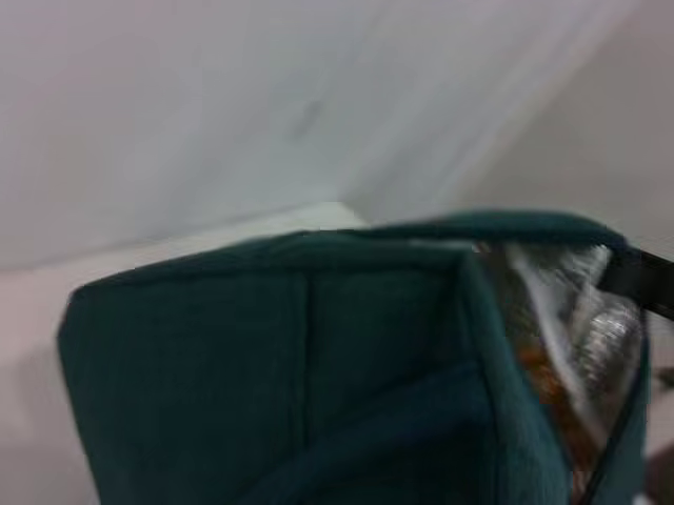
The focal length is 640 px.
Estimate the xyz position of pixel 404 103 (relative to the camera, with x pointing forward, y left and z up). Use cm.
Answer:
(69.2, -8.0, 16.4)

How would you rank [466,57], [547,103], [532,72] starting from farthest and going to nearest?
[547,103] > [532,72] > [466,57]

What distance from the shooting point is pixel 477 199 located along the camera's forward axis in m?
1.635

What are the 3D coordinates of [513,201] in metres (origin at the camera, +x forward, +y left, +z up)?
(1.600, -0.455, 0.135)

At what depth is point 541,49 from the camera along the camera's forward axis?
963mm

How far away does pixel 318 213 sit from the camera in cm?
76.0

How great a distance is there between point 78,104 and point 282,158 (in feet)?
0.829

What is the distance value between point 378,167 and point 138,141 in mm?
452

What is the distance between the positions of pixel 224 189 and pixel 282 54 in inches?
5.40

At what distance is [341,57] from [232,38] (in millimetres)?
140

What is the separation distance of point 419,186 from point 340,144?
0.440 m

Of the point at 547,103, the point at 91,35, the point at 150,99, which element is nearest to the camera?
the point at 91,35

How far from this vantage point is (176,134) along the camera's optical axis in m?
0.414

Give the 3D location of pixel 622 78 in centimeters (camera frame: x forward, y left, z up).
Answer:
(143.1, -64.6, 39.3)

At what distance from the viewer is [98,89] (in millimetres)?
332

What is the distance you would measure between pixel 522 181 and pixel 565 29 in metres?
0.634

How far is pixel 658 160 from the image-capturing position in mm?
1442

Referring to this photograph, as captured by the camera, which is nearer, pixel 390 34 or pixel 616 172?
pixel 390 34

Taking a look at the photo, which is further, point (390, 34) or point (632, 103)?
point (632, 103)

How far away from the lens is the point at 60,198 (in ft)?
1.245

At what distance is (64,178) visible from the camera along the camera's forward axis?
1.204 ft

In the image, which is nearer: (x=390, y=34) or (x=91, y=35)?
(x=91, y=35)

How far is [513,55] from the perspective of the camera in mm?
864
